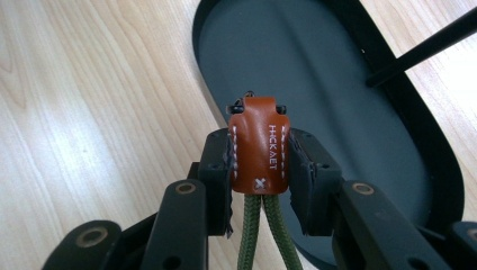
Q1. How wide is the brown leather key fob from the gripper's point of view in centimeters?
A1. 2.2

Q2. In this image, which is closer: the brown leather key fob or the thin black rod?
A2. brown leather key fob

Q3. What's the span of the brown leather key fob along its longest direction in centimeters?
A3. 3.7

